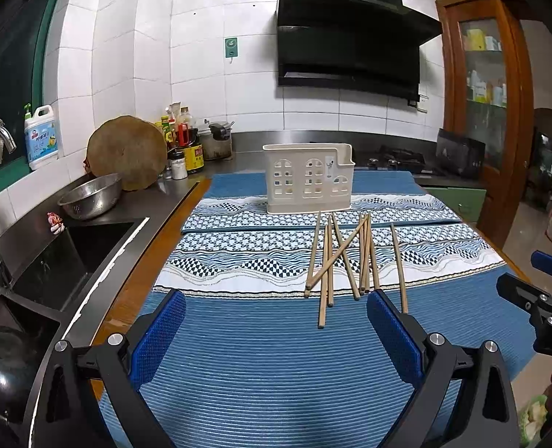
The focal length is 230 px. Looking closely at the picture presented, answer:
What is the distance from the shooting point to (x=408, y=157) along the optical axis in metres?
1.04

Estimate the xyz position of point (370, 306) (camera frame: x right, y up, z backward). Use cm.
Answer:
(4.7, -4.1, -10.0)

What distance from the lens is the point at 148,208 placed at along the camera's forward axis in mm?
606

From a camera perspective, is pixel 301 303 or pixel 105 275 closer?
pixel 301 303

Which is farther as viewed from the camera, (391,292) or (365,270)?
(365,270)

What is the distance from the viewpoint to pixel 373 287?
0.29 meters

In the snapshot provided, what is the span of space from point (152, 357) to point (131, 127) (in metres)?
0.86

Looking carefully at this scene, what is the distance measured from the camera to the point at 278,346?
22.4 centimetres

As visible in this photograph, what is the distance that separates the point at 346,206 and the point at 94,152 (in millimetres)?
949

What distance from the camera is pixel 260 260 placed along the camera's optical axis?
1.173ft

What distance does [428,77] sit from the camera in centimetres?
103.2

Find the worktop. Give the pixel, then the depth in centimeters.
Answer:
(142, 276), 32.8 centimeters

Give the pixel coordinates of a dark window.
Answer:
(7,65)

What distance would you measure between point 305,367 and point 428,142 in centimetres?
164.1

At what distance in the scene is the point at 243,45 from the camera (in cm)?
96.7

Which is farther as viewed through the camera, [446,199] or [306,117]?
[306,117]

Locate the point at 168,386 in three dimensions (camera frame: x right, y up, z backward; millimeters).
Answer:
(-113, -170, -170)

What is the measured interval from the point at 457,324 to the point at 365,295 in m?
0.15

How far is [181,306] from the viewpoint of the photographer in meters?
0.10

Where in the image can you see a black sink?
(65,262)
